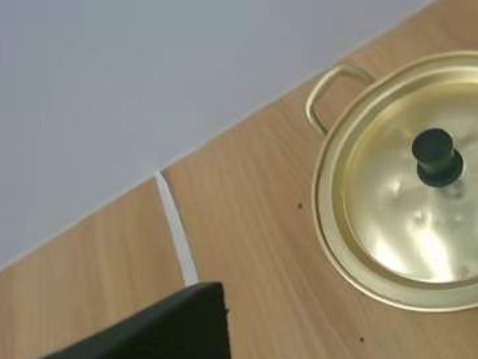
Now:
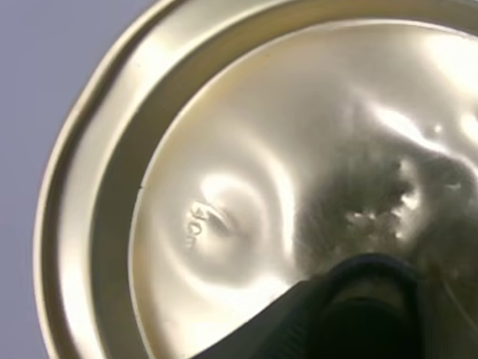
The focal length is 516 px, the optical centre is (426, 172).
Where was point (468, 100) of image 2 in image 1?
out of view
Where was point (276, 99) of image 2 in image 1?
out of view
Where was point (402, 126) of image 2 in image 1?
out of view
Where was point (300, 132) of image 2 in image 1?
out of view
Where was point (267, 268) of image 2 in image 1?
out of view
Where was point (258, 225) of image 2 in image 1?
out of view
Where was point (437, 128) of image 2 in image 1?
out of view
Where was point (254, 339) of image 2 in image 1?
on the gripper
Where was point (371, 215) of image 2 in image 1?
out of view
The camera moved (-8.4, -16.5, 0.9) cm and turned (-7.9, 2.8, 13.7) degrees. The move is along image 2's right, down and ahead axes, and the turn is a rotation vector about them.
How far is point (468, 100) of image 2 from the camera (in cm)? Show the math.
In image 1: out of view, so can't triangulate
Depth by eye ≈ 14.9 cm
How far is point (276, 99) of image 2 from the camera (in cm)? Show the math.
In image 1: out of view, so can't triangulate
Depth by eye ≈ 15.2 cm
